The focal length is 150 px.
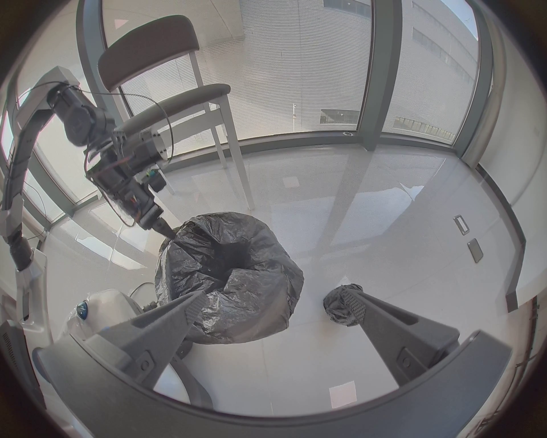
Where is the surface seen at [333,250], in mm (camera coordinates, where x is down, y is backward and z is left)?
(105, -471, -205)

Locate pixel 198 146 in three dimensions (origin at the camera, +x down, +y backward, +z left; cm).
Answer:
(-46.8, -82.5, 47.4)

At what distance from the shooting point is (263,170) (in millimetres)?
748

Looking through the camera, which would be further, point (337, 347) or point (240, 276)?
point (337, 347)

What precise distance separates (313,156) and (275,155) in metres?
0.22

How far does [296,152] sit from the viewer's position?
834 mm

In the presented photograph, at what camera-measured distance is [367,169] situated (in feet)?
2.32

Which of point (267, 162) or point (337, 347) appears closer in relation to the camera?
point (337, 347)

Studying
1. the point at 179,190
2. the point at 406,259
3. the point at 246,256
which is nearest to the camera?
the point at 246,256

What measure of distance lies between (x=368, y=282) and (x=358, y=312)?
43.1 cm

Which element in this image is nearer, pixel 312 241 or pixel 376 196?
pixel 312 241

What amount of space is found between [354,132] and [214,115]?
954 mm

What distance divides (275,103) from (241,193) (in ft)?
1.84

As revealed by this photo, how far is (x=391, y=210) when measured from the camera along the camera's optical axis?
0.54 meters

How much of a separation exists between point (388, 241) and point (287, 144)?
2.430ft

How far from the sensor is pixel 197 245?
0.28 metres

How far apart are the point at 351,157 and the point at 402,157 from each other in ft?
1.48

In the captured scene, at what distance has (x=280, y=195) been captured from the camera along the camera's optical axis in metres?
0.64

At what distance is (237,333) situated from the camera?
17.3 cm

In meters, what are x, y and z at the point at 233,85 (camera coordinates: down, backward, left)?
(-0.703, -0.600, 0.209)

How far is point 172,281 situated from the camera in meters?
0.21

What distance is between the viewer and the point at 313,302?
15.17 inches

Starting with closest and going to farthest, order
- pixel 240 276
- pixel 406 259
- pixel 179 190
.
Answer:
pixel 240 276 < pixel 406 259 < pixel 179 190
